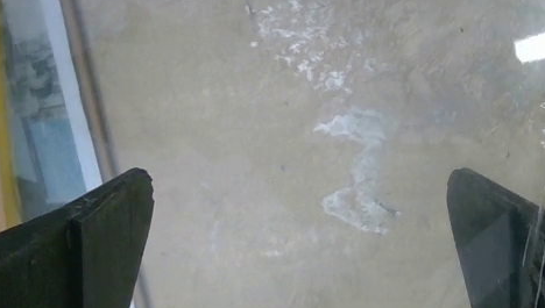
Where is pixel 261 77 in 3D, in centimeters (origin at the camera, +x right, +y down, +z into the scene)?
(-0.5, -3.7, 23.9)

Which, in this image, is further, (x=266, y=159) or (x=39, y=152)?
(x=39, y=152)

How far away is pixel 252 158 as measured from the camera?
0.828 ft

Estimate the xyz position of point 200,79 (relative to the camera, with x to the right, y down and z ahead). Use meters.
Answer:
(-0.035, -0.037, 0.252)

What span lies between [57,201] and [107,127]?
0.062 m

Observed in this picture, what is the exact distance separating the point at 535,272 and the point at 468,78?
125 mm

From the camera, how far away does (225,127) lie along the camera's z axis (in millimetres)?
254

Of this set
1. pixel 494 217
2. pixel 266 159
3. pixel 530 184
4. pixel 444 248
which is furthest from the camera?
pixel 266 159

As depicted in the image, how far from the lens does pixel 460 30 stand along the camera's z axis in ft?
0.649

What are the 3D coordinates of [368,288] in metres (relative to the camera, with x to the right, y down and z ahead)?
(0.047, 0.065, 0.245)

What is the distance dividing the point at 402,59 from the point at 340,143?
0.156 ft

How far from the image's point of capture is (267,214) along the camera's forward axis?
257 mm

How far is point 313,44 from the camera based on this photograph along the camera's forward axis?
224 mm

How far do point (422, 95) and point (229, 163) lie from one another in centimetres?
10.1

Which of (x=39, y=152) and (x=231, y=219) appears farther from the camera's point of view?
(x=39, y=152)

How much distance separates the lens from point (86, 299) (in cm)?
10.9

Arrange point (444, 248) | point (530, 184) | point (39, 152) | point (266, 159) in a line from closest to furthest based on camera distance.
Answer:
1. point (530, 184)
2. point (444, 248)
3. point (266, 159)
4. point (39, 152)

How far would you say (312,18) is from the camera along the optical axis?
0.221m

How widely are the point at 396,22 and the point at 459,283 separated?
0.119 metres

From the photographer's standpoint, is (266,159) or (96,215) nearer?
(96,215)

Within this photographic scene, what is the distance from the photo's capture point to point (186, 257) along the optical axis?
28.5 cm

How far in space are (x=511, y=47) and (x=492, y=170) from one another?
52mm

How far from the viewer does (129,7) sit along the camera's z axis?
0.846ft
